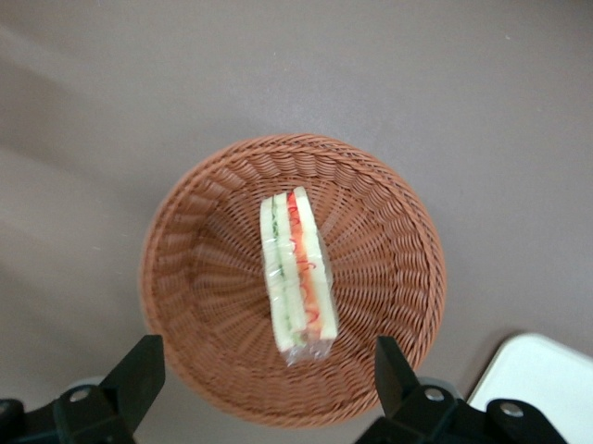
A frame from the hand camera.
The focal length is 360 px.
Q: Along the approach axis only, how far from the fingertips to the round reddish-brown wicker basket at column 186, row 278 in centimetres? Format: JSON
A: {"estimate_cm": 21.9}
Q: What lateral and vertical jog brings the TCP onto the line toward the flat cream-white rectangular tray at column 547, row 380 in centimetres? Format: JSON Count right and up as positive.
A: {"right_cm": 29.8, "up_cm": -16.4}
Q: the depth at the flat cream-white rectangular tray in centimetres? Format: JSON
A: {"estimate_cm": 41.1}
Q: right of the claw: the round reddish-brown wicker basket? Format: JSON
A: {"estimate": false}
